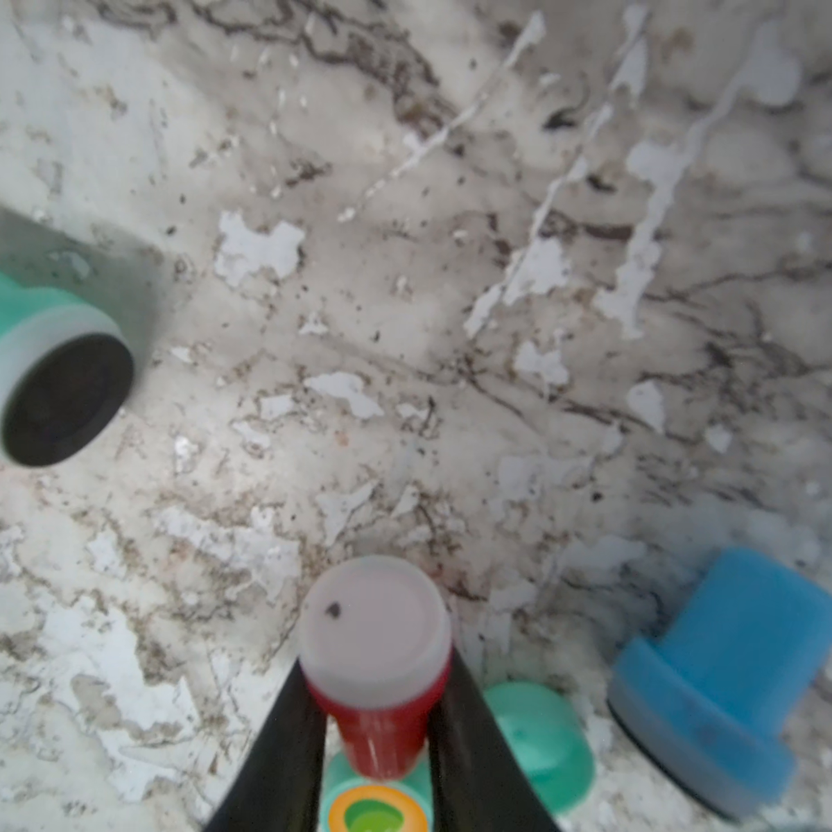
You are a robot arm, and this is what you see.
Suppose the blue stamp at (x=732, y=677) stays put and the frosted white cap at (x=375, y=635) is blown away from it. Would the frosted white cap at (x=375, y=635) drift to the right in the photo? no
In a mirrored, selfie-style preview of this shot, which way from the blue stamp at (x=732, y=677) is the frosted white cap at (x=375, y=635): right or left? right
If this photo were rotated 90 degrees clockwise, would the teal cap at (x=549, y=742) end up below or above the red stamp at (x=378, y=726)? below
